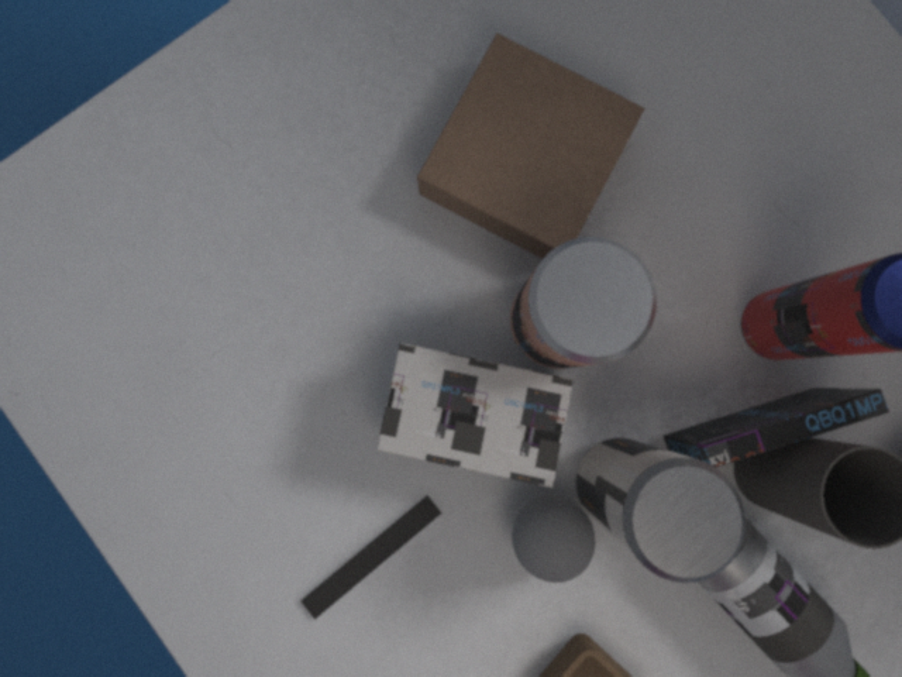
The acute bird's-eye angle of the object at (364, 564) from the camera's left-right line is 39°.
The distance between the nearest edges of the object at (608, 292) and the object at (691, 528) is 2 inches.
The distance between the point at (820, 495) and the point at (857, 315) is 4 inches.
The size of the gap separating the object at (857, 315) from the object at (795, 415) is 1 inch.
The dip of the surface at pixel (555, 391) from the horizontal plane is 0°.
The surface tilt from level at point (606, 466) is 90°.
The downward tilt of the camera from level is 85°.
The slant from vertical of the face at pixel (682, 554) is 90°.
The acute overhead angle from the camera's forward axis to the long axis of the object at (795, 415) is 71°.
